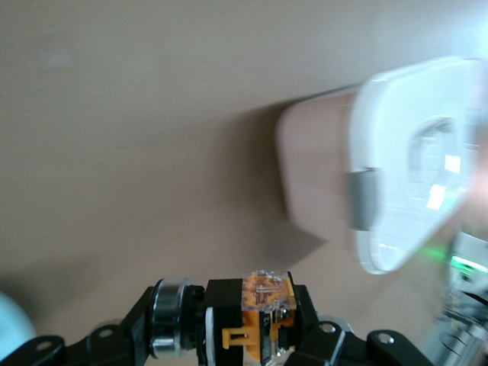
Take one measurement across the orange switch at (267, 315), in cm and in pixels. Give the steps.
Actual span ≈ 2.4 cm
Opposite edges: (241, 305), (292, 325)
Span in pixels = √((292 − 241)² + (325 − 305)²) = 55 px
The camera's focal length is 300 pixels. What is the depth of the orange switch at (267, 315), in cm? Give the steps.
Distance from the camera = focal length × actual span ÷ span in pixels = 300 × 2.4 ÷ 55 = 13.1 cm
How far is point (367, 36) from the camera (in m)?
0.531
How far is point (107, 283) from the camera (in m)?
0.302
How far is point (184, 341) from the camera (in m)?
0.123
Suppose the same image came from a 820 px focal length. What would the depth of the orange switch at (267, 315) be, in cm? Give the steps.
Distance from the camera = focal length × actual span ÷ span in pixels = 820 × 2.4 ÷ 55 = 35.8 cm
